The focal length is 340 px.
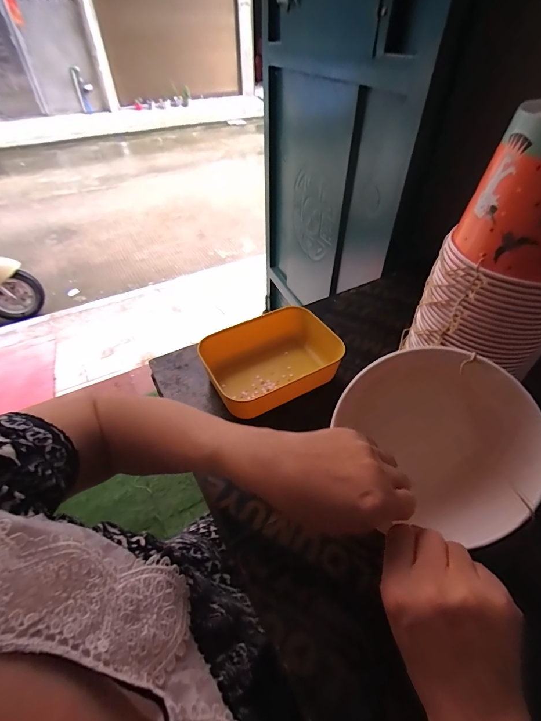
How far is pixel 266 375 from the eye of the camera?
51.7 cm

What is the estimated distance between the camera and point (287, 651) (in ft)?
0.966

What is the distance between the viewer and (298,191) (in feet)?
3.408

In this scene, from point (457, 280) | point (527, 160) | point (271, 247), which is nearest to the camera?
point (527, 160)

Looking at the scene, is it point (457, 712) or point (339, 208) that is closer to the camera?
point (457, 712)

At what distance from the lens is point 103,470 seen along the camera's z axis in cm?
33.1

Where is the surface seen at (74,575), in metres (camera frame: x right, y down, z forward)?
(-0.120, 0.131, 0.206)

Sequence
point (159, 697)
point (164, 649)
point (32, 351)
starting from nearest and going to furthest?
point (159, 697), point (164, 649), point (32, 351)

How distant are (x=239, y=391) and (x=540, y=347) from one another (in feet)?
1.348

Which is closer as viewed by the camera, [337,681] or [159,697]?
[159,697]

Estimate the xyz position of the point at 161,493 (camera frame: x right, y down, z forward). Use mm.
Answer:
(-390, 474, 1205)

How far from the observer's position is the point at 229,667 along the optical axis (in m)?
0.264

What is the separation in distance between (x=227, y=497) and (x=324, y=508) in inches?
7.27

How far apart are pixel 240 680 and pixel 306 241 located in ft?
3.409

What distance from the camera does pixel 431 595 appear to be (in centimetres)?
21.6

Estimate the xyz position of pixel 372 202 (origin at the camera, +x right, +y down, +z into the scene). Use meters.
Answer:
(0.235, -0.363, 0.774)

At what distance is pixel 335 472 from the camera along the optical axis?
24.3 centimetres

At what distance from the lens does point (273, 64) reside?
39.61 inches

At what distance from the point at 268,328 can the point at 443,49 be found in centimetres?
48.5

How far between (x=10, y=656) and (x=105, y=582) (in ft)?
0.205

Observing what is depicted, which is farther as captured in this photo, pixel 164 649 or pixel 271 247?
pixel 271 247

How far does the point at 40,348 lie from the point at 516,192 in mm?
2691

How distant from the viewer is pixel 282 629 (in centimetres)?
30.5
